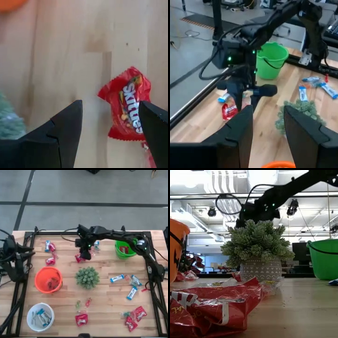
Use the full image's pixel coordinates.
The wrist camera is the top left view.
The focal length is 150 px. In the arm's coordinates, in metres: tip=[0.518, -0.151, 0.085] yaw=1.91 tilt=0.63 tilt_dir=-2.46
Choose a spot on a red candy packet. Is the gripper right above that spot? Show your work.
Red candy packet: pixel (128, 109)
Spot straight below the gripper: (122, 111)
Error right in the image ≈ 0.007 m
Error up in the image ≈ 0.002 m
Image right, in the arm's axes = (cos(yaw), sin(yaw)) = (cos(1.91), sin(1.91)) = (-0.333, 0.943)
Image up, in the arm's axes = (-sin(yaw), cos(yaw)) = (-0.943, -0.333)
Move = error right × image right + error up × image up = 0.007 × (-0.333, 0.943) + 0.002 × (-0.943, -0.333) = (-0.004, 0.006) m
Goal = tip + move = (0.518, -0.151) + (-0.004, 0.006) = (0.514, -0.145) m
Length of the move = √((-0.004)² + 0.006²) = 0.007 m
Lined up (within 0.02 m)? 0.007 < 0.02, so yes
